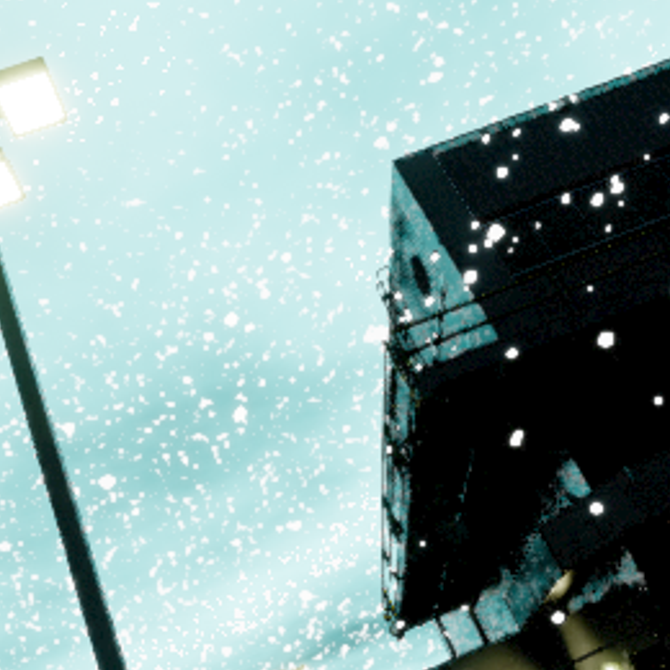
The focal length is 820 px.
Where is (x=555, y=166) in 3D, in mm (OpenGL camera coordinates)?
(5198, 3781, -20704)

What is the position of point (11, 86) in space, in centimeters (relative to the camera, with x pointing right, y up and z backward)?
(-354, 260, -947)

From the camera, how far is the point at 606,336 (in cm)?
748

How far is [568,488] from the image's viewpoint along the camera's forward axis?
17.5 metres

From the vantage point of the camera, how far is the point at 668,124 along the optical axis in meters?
21.2

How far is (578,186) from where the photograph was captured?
66.6 feet

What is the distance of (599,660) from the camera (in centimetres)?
1912

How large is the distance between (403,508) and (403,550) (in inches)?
102

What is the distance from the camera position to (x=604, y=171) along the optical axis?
2053 centimetres

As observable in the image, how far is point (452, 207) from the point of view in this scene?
19887mm

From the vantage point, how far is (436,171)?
20526 mm

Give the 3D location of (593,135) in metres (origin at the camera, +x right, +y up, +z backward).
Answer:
(6.21, 4.57, -21.17)

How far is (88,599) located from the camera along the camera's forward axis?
20.9ft
